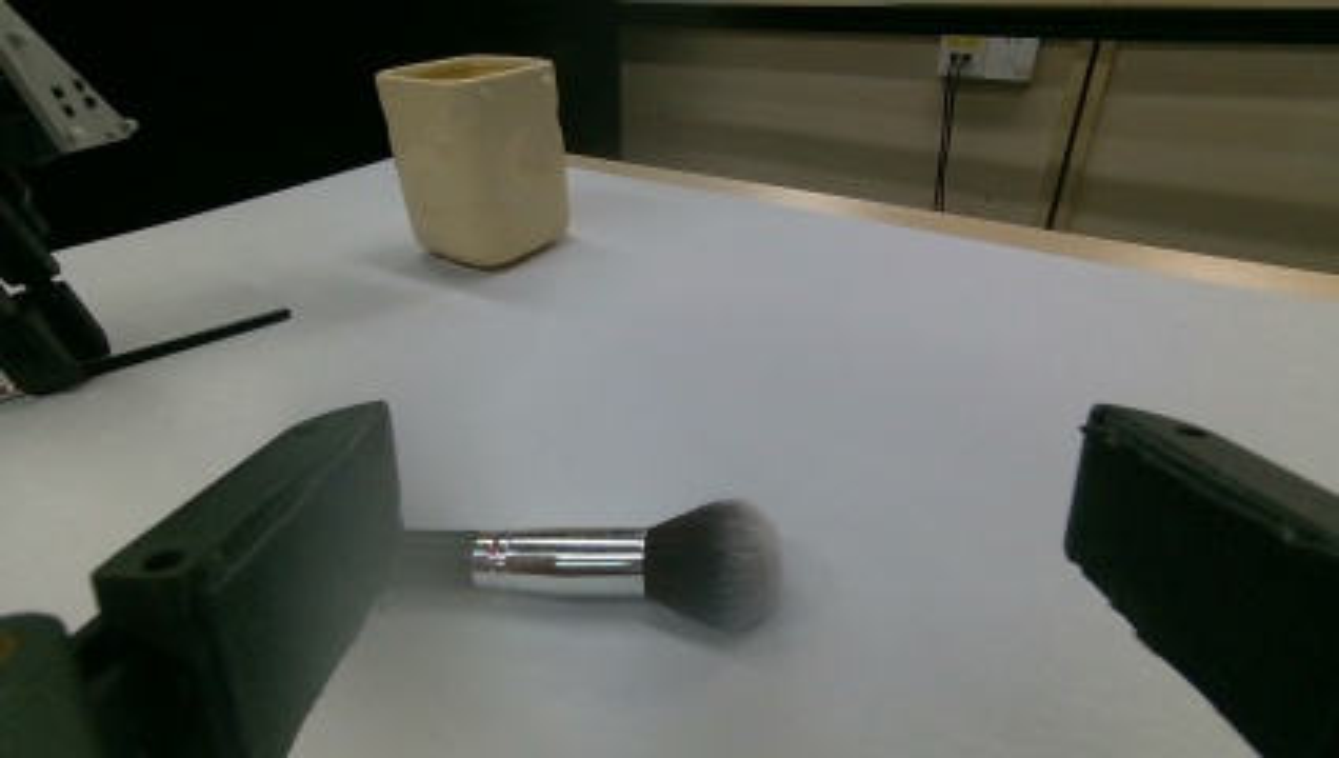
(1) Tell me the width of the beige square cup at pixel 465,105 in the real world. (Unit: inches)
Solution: 3.9 inches, roughly.
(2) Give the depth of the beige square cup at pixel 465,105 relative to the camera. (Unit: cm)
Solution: Somewhere near 36.2 centimetres.
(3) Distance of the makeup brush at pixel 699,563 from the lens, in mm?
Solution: Close to 185 millimetres.
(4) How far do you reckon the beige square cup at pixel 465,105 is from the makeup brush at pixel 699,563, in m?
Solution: Around 0.287 metres.
